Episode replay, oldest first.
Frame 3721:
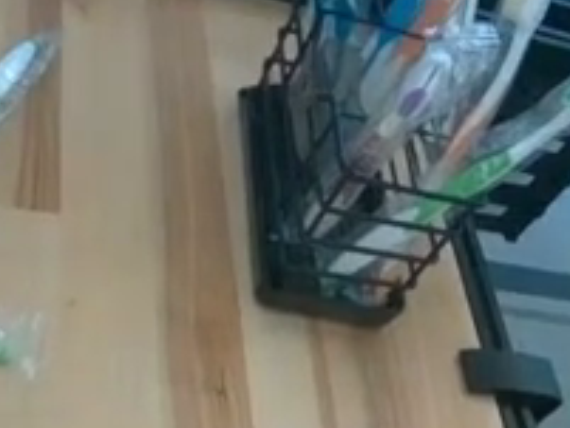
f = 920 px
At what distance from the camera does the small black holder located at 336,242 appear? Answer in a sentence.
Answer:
The scene depth at the small black holder located at 336,242 is 43.5 centimeters.
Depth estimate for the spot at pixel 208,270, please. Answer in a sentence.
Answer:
The range from the camera to the spot at pixel 208,270 is 46.5 centimeters.
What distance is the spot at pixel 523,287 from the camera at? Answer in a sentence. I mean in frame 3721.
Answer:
The estimated depth of the spot at pixel 523,287 from the camera is 183.4 centimeters.
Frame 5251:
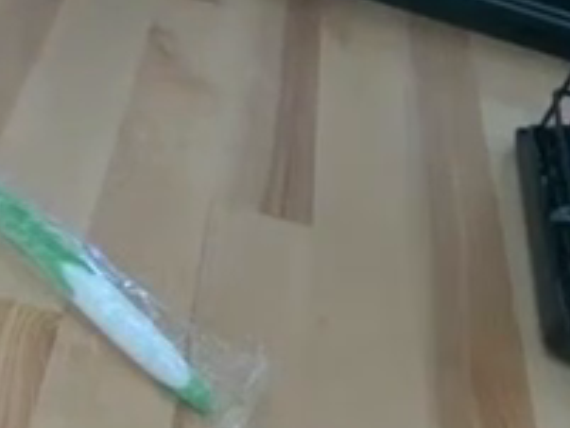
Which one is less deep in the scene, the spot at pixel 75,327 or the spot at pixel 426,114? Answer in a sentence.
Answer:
When the spot at pixel 75,327 and the spot at pixel 426,114 are compared by distance to the camera, the closer is the spot at pixel 75,327.
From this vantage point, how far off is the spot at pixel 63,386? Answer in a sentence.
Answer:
Looking through the camera, the spot at pixel 63,386 is about 28.8 centimeters away.
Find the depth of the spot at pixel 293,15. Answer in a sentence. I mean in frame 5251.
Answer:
Along the camera's viewing axis, the spot at pixel 293,15 is 51.4 centimeters out.
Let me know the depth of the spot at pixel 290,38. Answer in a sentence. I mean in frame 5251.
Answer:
Along the camera's viewing axis, the spot at pixel 290,38 is 49.4 centimeters out.
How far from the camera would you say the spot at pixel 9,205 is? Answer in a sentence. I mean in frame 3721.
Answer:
The spot at pixel 9,205 is at a depth of 44.5 centimeters.
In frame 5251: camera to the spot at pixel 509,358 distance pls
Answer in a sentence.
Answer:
The distance from the camera to the spot at pixel 509,358 comes out to 36.1 centimeters.
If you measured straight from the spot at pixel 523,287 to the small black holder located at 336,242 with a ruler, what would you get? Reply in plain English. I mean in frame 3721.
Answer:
Straight-line distance, the spot at pixel 523,287 to the small black holder located at 336,242: 147.4 centimeters.
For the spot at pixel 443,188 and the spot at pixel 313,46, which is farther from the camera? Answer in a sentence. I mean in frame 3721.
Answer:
Of the spot at pixel 443,188 and the spot at pixel 313,46, the one with the larger depth is the spot at pixel 313,46.
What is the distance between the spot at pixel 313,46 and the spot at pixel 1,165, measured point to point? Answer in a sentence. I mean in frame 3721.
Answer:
The distance separating the spot at pixel 313,46 and the spot at pixel 1,165 is roughly 16.8 centimeters.
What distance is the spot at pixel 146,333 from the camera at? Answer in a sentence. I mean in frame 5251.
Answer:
The scene depth at the spot at pixel 146,333 is 30.6 centimeters.
